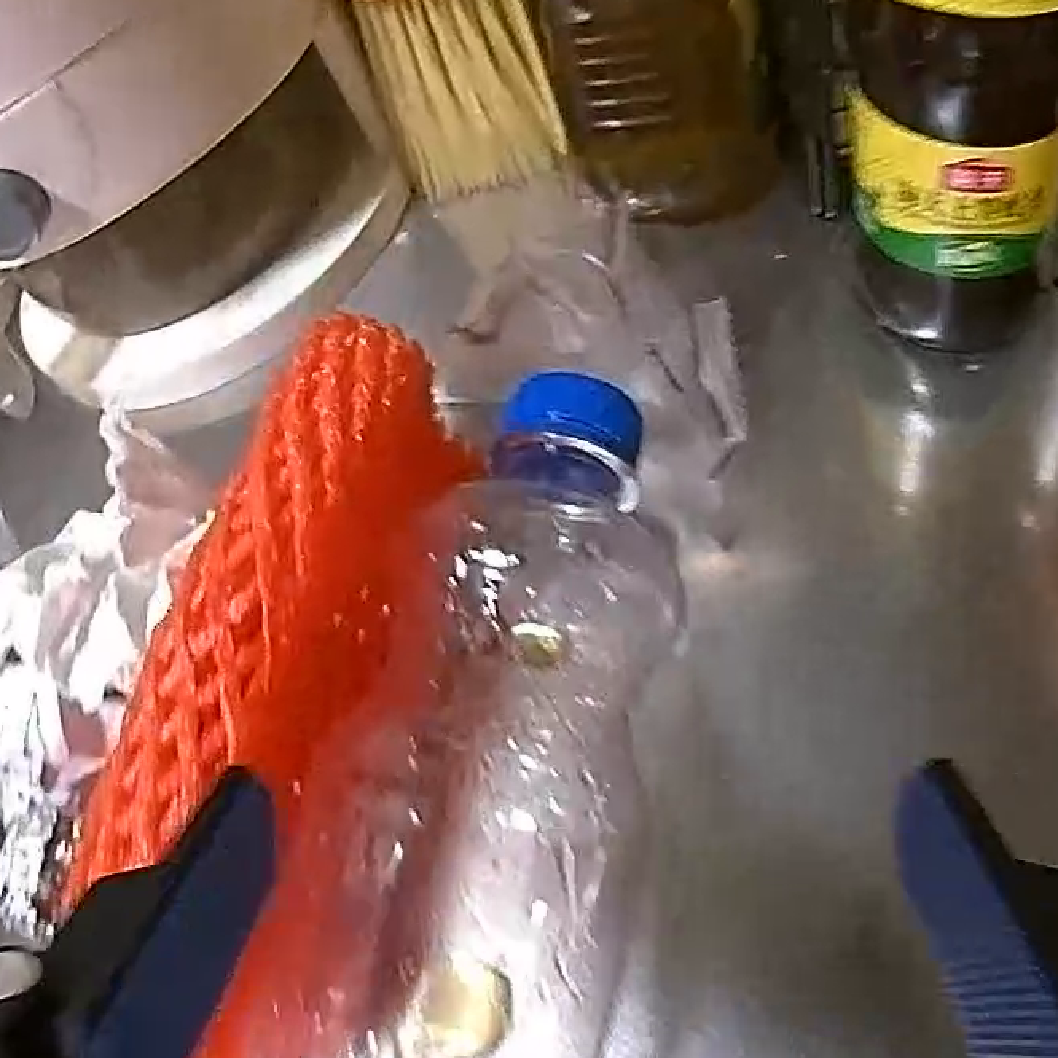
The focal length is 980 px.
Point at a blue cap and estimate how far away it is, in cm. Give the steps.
Position in the image: (550, 407)
Edges: (510, 397), (641, 427)
Apparent size = √((641 - 510)² + (427 - 397)²) = 134 px
Physical size ≈ 2.7 cm
Depth = focal length · physical size / apparent size = 980 · 2.7 / 134 = 19.7 cm
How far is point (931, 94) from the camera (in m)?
0.167
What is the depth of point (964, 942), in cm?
8.7
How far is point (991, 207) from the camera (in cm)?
18.5
